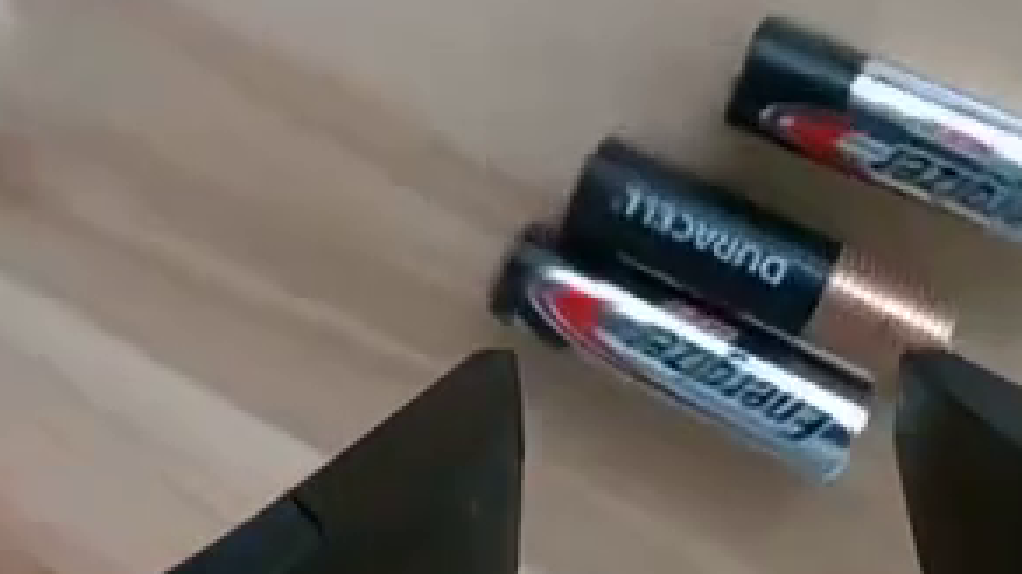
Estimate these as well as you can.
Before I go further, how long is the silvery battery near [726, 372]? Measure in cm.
It's about 4.8 centimetres long.
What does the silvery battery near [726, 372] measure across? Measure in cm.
Looks like 1.3 centimetres.
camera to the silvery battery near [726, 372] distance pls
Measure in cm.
I'd say 14.1 centimetres.
